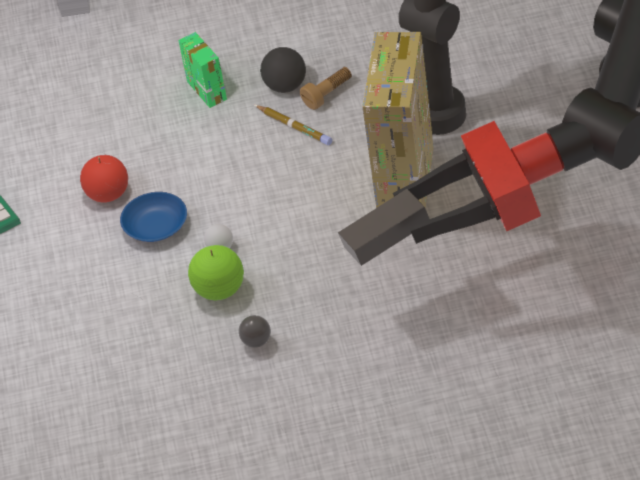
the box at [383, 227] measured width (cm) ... 5
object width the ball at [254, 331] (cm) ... 4
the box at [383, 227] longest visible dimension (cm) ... 11
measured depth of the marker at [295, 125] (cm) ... 334
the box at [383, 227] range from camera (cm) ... 300
